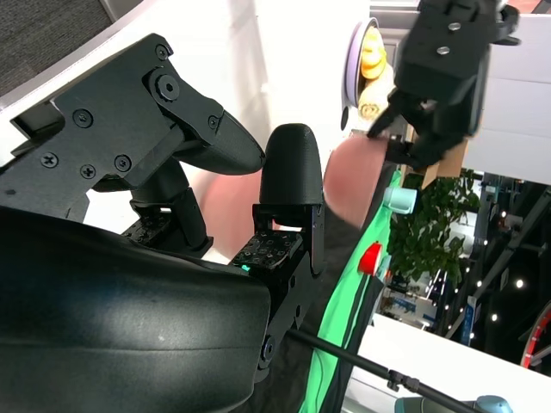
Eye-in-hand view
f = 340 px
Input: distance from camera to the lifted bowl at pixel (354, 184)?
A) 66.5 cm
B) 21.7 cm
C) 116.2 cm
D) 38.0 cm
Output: D)
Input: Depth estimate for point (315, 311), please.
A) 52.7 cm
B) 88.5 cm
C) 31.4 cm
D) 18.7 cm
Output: B)
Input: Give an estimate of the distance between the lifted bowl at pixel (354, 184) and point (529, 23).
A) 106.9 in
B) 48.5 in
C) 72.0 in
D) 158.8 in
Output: C)
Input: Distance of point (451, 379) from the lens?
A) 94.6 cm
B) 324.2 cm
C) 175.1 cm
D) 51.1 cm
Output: C)
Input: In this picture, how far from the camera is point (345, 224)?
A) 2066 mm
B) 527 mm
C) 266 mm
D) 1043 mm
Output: D)
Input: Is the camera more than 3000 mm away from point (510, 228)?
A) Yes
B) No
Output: A)
